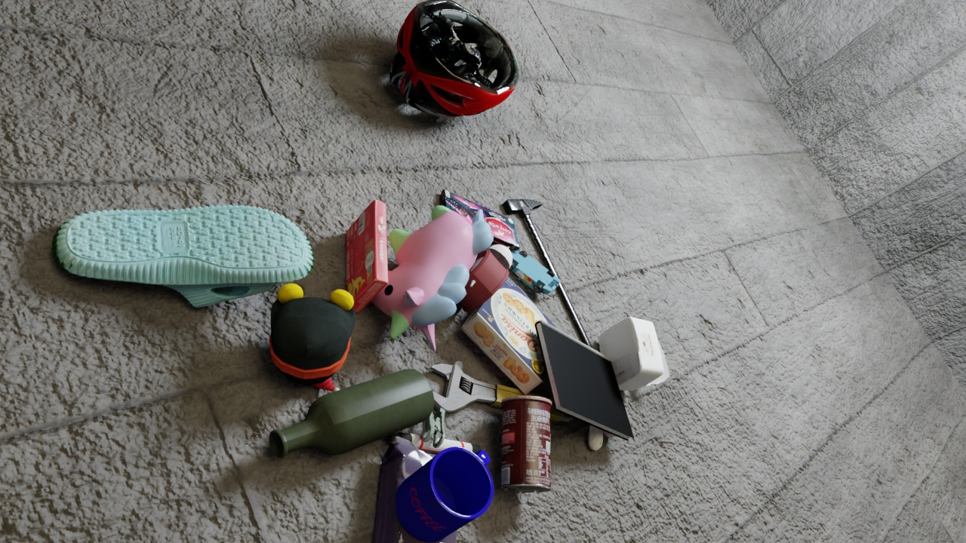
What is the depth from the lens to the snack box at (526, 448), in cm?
95.4
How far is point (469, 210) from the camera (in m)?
1.17
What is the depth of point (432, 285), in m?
0.91
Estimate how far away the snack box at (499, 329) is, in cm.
107.4
